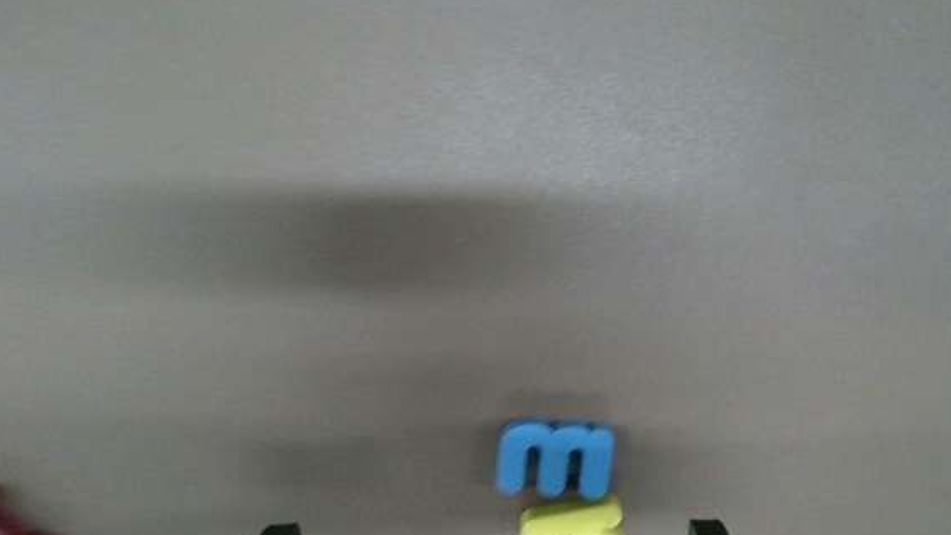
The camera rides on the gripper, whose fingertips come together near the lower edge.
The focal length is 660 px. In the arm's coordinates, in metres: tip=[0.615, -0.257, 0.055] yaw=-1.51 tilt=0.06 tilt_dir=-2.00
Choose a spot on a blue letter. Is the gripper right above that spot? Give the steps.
Blue letter: pixel (554, 461)
Going straight down, the gripper lands at: (497, 456)
Gap right in the image ≈ 0.018 m
Gap up in the image ≈ -0.002 m
Image right, in the arm's axes = (cos(yaw), sin(yaw)) = (cos(-1.51), sin(-1.51)) = (0.061, -0.998)
Image up, in the arm's axes = (-sin(yaw), cos(yaw)) = (0.998, 0.061)
Move = gap right · image right + gap up · image up = 0.018 · (0.061, -0.998) + (-0.002) · (0.998, 0.061) = (-0.001, -0.018) m
Goal = tip + move = (0.615, -0.257) + (-0.001, -0.018) = (0.614, -0.275) m
Length of the move = √((-0.001)² + (-0.018)²) = 0.018 m
Lined up (within 0.02 m)? 0.018 < 0.02, so yes
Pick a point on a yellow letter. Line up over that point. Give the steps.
Yellow letter: pixel (574, 530)
Going straight down, the gripper lands at: (497, 456)
Gap right in the image ≈ 0.024 m
Gap up in the image ≈ -0.027 m
Image right, in the arm's axes = (cos(yaw), sin(yaw)) = (cos(-1.51), sin(-1.51)) = (0.061, -0.998)
Image up, in the arm's axes = (-sin(yaw), cos(yaw)) = (0.998, 0.061)
Move = gap right · image right + gap up · image up = 0.024 · (0.061, -0.998) + (-0.027) · (0.998, 0.061) = (-0.025, -0.026) m
Goal = tip + move = (0.615, -0.257) + (-0.025, -0.026) = (0.590, -0.283) m
Length of the move = √((-0.025)² + (-0.026)²) = 0.036 m
Lined up to begin with (within 0.02 m)? 0.036 ≥ 0.02, so no
